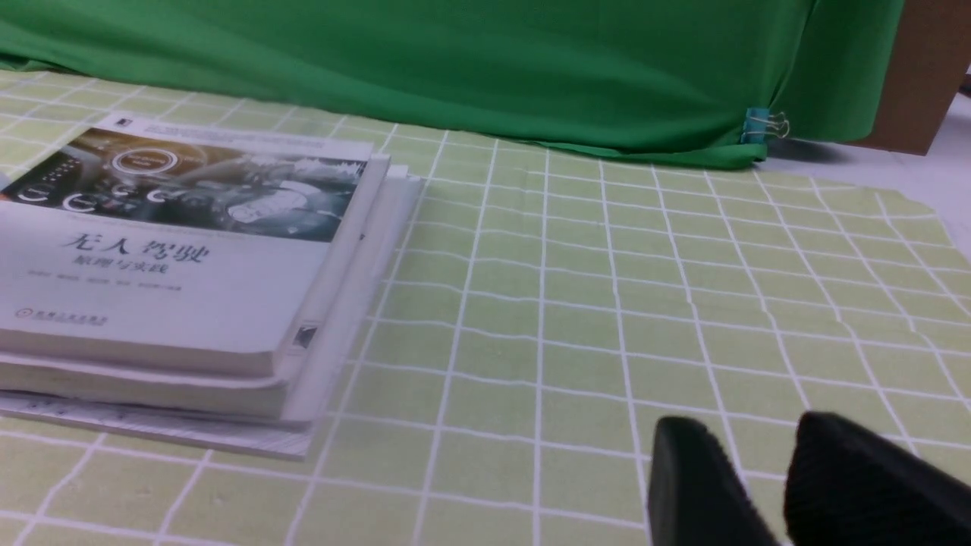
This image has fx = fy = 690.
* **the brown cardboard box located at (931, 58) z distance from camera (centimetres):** 63.7
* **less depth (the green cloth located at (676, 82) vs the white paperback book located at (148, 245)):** white paperback book
